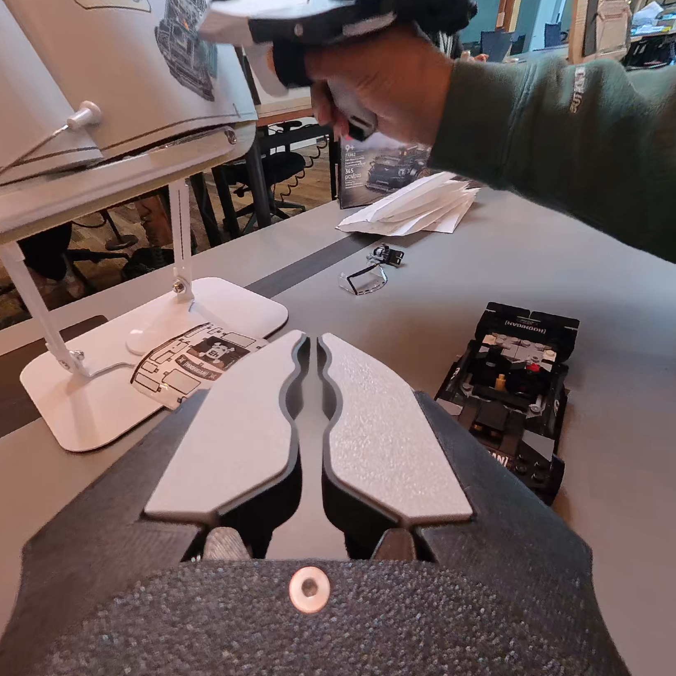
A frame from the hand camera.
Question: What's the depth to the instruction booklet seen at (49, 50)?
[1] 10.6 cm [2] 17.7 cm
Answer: [2]

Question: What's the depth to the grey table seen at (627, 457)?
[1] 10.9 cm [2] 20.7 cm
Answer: [2]

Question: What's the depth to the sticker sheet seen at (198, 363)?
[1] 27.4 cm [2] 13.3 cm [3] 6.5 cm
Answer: [1]

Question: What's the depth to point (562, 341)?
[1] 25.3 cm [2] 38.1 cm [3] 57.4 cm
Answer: [1]

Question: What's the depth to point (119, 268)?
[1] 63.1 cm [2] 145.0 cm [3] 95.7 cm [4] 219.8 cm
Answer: [4]

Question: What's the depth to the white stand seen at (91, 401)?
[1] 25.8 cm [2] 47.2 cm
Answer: [1]

